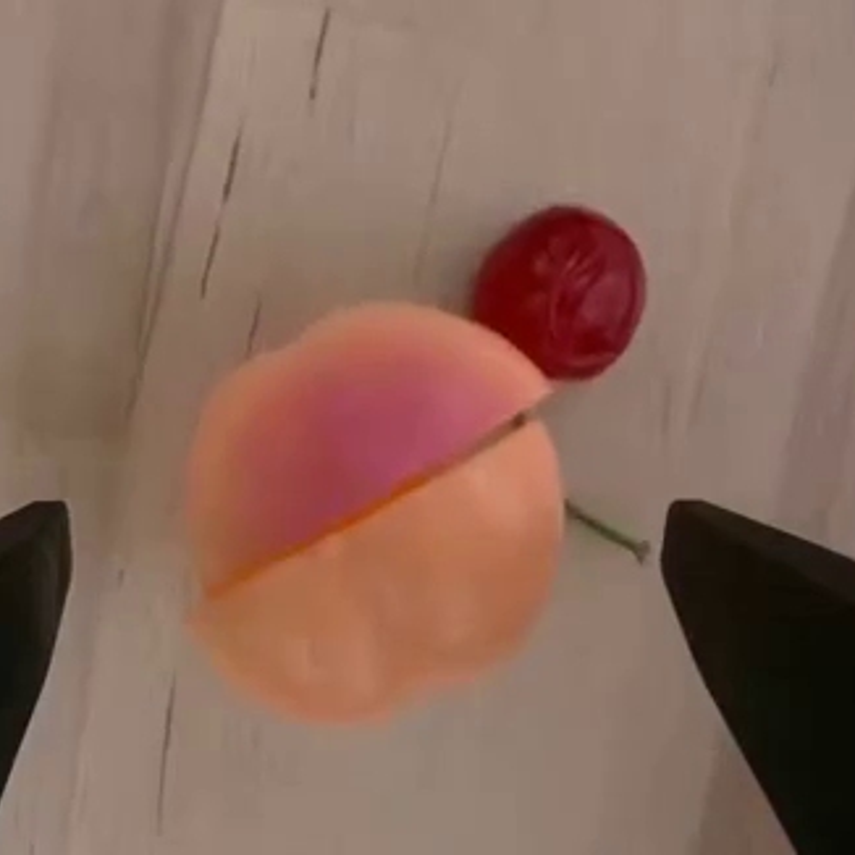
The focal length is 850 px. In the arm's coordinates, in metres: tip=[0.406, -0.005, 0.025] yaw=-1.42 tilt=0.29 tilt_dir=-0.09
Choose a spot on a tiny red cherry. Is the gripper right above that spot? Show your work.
Tiny red cherry: at (559, 279)
Going straight down, the gripper lands at: (384, 532)
Offset right in the picture ≈ 0.027 m
Offset up in the picture ≈ 0.033 m
Picture right, in the arm's axes = (cos(yaw), sin(yaw)) = (cos(-1.42), sin(-1.42)) = (0.150, -0.989)
Picture up, in the arm's axes = (-sin(yaw), cos(yaw)) = (0.989, 0.150)
Move = offset right · picture right + offset up · picture up = 0.027 · (0.150, -0.989) + 0.033 · (0.989, 0.150) = (0.037, -0.022) m
New position = tip + move = (0.406, -0.005) + (0.037, -0.022) = (0.443, -0.027) m
Distance to move = √(0.037² + (-0.022)²) = 0.043 m
Lined up (within 0.02 m)? 0.043 ≥ 0.02, so no
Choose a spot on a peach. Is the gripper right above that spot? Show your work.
Peach: at (373, 538)
Going straight down, the gripper lands at: (384, 532)
Offset right in the picture ≈ -0.003 m
Offset up in the picture ≈ 0.001 m
Picture right, in the arm's axes = (cos(yaw), sin(yaw)) = (cos(-1.42), sin(-1.42)) = (0.150, -0.989)
Picture up, in the arm's axes = (-sin(yaw), cos(yaw)) = (0.989, 0.150)
Move = offset right · picture right + offset up · picture up = -0.003 · (0.150, -0.989) + 0.001 · (0.989, 0.150) = (0.001, 0.003) m
New position = tip + move = (0.406, -0.005) + (0.001, 0.003) = (0.407, -0.002) m
Distance to move = √(0.001² + 0.003²) = 0.003 m
Lined up (within 0.02 m)? 0.003 < 0.02, so yes
